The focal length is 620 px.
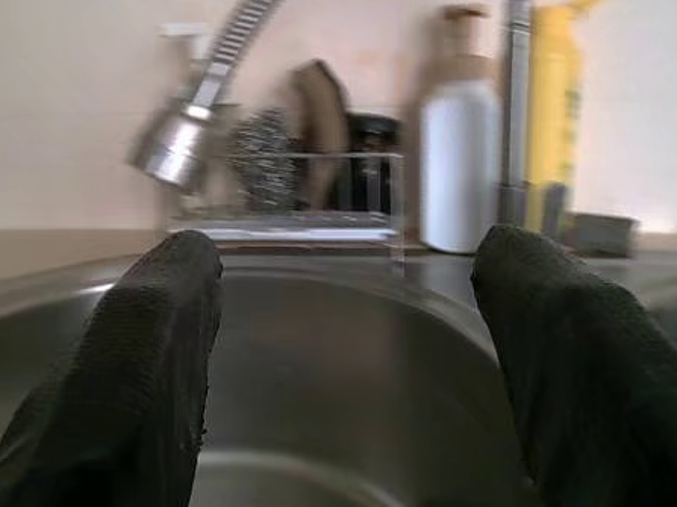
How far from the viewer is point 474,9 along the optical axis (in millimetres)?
434

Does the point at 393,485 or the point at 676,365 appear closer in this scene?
the point at 676,365

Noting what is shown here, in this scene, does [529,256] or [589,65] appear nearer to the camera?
[529,256]

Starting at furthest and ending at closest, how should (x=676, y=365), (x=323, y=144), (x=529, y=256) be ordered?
(x=323, y=144)
(x=529, y=256)
(x=676, y=365)

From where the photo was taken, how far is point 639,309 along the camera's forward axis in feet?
0.245

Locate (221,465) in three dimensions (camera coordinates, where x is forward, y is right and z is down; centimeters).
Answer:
(48.4, -9.1, 16.4)

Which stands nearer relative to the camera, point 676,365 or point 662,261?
point 676,365

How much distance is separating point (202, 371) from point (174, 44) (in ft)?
1.604

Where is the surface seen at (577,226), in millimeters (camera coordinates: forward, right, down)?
(501, 190, -23)

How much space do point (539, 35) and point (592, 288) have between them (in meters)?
0.426

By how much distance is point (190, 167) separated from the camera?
29.2 cm

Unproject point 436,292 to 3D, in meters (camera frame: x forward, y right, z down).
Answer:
(0.432, 0.067, 0.026)

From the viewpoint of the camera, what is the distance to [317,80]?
446mm

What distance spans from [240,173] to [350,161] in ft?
0.302

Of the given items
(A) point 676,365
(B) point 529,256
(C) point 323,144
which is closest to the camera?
(A) point 676,365

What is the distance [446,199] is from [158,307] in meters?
0.418

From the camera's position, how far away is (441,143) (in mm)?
461

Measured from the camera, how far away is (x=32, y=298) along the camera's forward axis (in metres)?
0.430

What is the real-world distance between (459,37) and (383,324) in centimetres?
21.8

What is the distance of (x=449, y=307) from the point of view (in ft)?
1.344

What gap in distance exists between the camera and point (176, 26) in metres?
0.446

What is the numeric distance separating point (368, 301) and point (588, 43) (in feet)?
0.872

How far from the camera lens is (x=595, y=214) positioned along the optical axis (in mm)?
510
